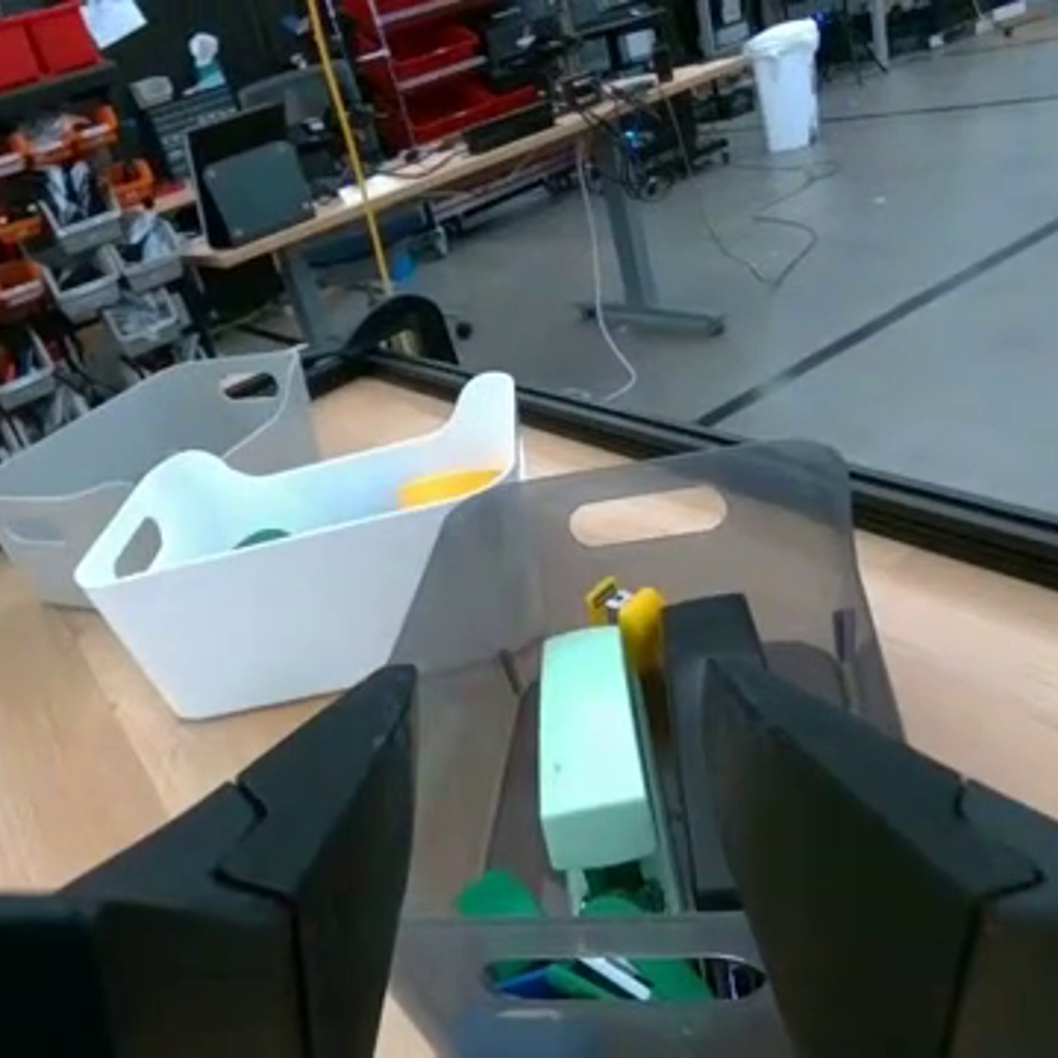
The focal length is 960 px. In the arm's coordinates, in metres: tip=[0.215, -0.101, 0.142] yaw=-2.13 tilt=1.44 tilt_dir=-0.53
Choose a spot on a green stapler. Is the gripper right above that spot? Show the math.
Green stapler: pixel (595, 747)
Going straight down, the gripper lands: below the picture
Offset right in the picture ≈ -0.004 m
Offset up in the picture ≈ 0.107 m
Picture right, in the arm's axes = (cos(yaw), sin(yaw)) = (cos(-2.13), sin(-2.13)) = (-0.531, -0.848)
Picture up, in the arm's axes = (-sin(yaw), cos(yaw)) = (0.848, -0.531)
Move = offset right × picture right + offset up × picture up = -0.004 × (-0.531, -0.848) + 0.107 × (0.848, -0.531) = (0.093, -0.053) m
Target = tip + move = (0.215, -0.101) + (0.093, -0.053) = (0.308, -0.154) m
Distance to move = √(0.093² + (-0.053)²) = 0.107 m
Lined up (within 0.02 m)? 0.107 ≥ 0.02, so no
